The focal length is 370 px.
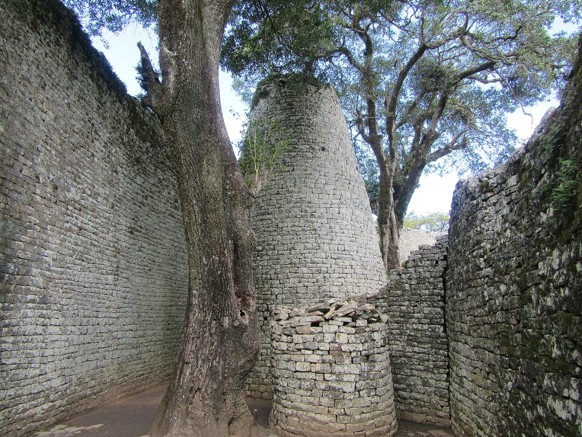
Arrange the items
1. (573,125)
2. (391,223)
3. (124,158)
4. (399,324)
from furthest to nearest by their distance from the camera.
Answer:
1. (391,223)
2. (124,158)
3. (399,324)
4. (573,125)

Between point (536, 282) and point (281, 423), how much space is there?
408cm

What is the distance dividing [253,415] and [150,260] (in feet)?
15.3

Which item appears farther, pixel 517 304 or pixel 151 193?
pixel 151 193

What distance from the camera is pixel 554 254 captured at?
9.75ft

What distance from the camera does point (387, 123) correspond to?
12.5 metres

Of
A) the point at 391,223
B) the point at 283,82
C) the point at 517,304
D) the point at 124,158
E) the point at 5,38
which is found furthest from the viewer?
the point at 391,223

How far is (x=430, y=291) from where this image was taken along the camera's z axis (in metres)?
6.48

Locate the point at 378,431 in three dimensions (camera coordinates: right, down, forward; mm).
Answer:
(1259, 3066, 5383)

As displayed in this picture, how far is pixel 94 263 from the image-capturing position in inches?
283

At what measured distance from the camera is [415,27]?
11.4m

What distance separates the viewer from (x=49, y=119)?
6.13 meters

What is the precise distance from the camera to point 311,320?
573 centimetres

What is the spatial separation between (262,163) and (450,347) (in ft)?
18.8

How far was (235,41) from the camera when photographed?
10.8 m

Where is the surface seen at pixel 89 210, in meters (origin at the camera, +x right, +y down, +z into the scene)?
(-3.84, -0.15, 7.13)

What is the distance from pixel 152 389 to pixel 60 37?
25.3 ft

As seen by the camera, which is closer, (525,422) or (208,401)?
(525,422)

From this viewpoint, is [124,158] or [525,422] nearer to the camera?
[525,422]

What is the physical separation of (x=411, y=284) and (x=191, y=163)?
4.38 metres

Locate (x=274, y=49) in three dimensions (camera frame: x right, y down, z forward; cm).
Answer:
(-47, -492, 1088)

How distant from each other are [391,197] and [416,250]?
602cm

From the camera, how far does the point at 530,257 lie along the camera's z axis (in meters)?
3.42
